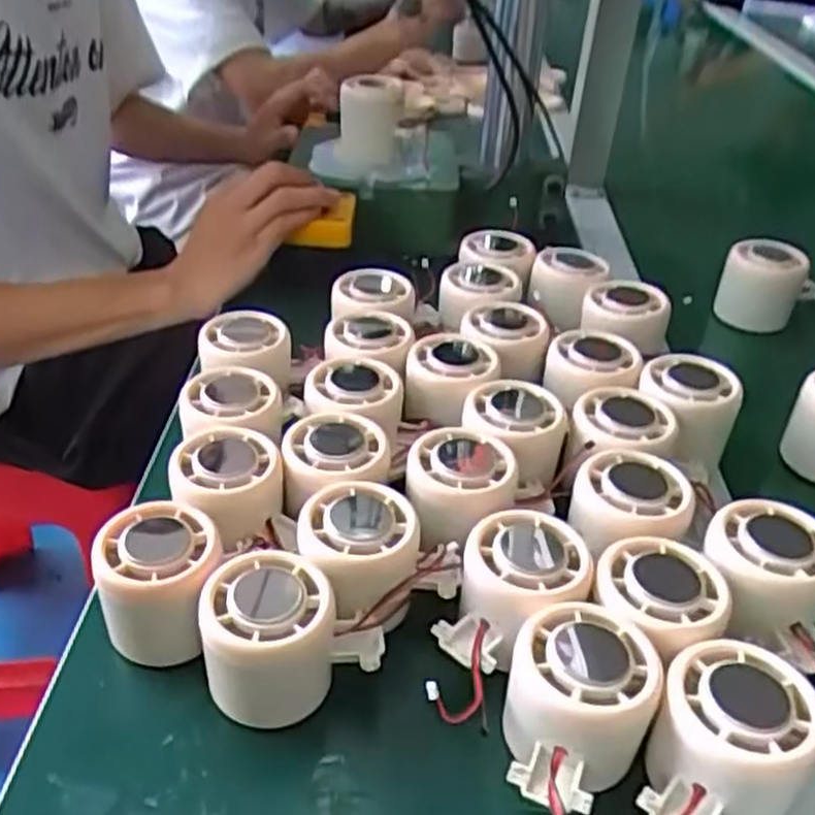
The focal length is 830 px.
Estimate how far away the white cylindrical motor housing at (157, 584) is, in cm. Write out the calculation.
Endpoints: (157, 501), (157, 668)
True size ~ 7.6 cm
Size in pixels = 668 - 501 = 167 px
Depth = focal length * true size / size in pixels = 830 * 7.6 / 167 = 37.8 cm
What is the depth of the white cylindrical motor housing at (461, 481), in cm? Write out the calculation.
Endpoints: (461, 427), (462, 546)
True size ~ 6.0 cm
Size in pixels = sqrt((462 - 461)**2 + (546 - 427)**2) = 119 px
Depth = focal length * true size / size in pixels = 830 * 6.0 / 119 = 41.8 cm
